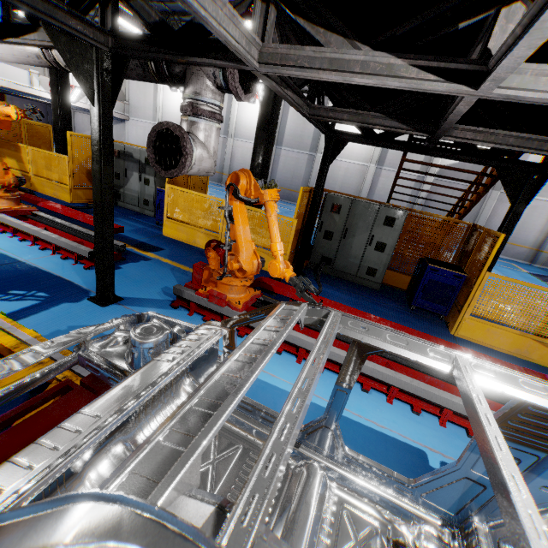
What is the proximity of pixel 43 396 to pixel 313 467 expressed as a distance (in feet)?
7.55

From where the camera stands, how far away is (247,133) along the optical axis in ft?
75.5

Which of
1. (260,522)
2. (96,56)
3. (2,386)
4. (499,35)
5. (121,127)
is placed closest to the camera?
(260,522)

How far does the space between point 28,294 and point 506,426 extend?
5.76 metres

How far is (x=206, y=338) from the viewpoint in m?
1.91

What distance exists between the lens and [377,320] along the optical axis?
4.43 metres

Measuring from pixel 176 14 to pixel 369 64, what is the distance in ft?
61.4

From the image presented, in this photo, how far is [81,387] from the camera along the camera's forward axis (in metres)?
2.44

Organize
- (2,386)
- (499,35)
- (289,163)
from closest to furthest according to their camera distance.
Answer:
(499,35), (2,386), (289,163)

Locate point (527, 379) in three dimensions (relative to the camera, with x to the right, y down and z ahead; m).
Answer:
(1.25, 0.52, 1.35)

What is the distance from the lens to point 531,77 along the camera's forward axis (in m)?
2.01

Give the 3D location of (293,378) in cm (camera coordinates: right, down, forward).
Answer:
(26, 141, 368)

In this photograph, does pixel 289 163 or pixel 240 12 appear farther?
pixel 289 163

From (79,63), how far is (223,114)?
76.1ft

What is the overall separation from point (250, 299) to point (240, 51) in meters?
3.23

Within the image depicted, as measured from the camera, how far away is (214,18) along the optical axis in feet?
6.66

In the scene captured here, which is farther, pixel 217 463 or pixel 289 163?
pixel 289 163

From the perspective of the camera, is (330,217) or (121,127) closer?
(330,217)

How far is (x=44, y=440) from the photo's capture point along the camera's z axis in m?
1.18

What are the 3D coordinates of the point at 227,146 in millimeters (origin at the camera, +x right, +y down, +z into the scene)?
(-4040, -11007, 23719)

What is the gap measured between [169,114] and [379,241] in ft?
84.9

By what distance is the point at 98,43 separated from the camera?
10.3ft

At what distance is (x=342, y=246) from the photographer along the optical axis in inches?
299
